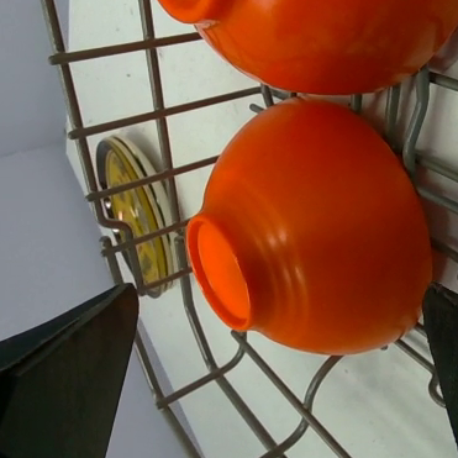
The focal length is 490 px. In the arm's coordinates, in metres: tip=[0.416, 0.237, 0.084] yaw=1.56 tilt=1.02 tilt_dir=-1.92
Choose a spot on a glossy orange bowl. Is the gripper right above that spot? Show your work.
Glossy orange bowl: at (314, 8)
Going straight down, the gripper lands at: (326, 265)
Error right in the picture: about -0.005 m
Error up in the picture: about 0.078 m
Picture right, in the arm's axes = (cos(yaw), sin(yaw)) = (cos(1.56), sin(1.56)) = (0.011, 1.000)
Picture up, in the arm's axes = (-sin(yaw), cos(yaw)) = (-1.000, 0.011)
Move = error right * picture right + error up * picture up = -0.005 * (0.011, 1.000) + 0.078 * (-1.000, 0.011) = (-0.078, -0.004) m
Goal = tip + move = (0.416, 0.237) + (-0.078, -0.004) = (0.338, 0.233) m
Distance to move = sqrt((-0.078)^2 + (-0.004)^2) = 0.078 m
Lined up (within 0.02 m)? 0.078 >= 0.02, so no
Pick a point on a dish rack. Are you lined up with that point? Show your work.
Dish rack: at (404, 109)
Going straight down, the gripper lands at: (326, 265)
Error right in the picture: about -0.015 m (measured in the arm's xy plane; from this camera angle, the point appears right of the landing spot)
Error up in the picture: about 0.040 m
Picture right, in the arm's axes = (cos(yaw), sin(yaw)) = (cos(1.56), sin(1.56)) = (0.011, 1.000)
Picture up, in the arm's axes = (-sin(yaw), cos(yaw)) = (-1.000, 0.011)
Move = error right * picture right + error up * picture up = -0.015 * (0.011, 1.000) + 0.040 * (-1.000, 0.011) = (-0.040, -0.015) m
Goal = tip + move = (0.416, 0.237) + (-0.040, -0.015) = (0.376, 0.222) m
Distance to move = sqrt((-0.040)^2 + (-0.015)^2) = 0.043 m
Lined up (within 0.02 m)? 0.043 >= 0.02, so no
